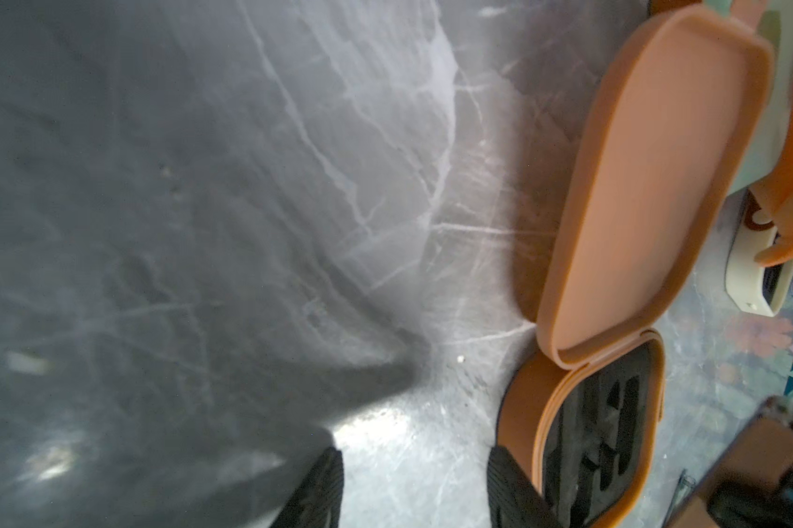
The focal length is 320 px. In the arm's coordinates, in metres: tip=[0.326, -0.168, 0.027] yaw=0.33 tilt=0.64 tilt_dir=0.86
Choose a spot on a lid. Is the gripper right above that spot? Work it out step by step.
Lid: pixel (685, 87)
Going straight down, the gripper lands at: (398, 433)
Gap right in the image ≈ 0.084 m
Gap up in the image ≈ 0.106 m
Image right, in the arm's axes = (cos(yaw), sin(yaw)) = (cos(0.33), sin(0.33)) = (0.946, 0.324)
Image up, in the arm's axes = (-sin(yaw), cos(yaw)) = (-0.324, 0.946)
Move = gap right × image right + gap up × image up = 0.084 × (0.946, 0.324) + 0.106 × (-0.324, 0.946) = (0.045, 0.127) m
Goal = tip + move = (0.326, -0.168) + (0.045, 0.127) = (0.371, -0.041) m
Length of the move = √(0.045² + 0.127²) = 0.135 m
Lined up (within 0.02 m)? 0.135 ≥ 0.02, so no
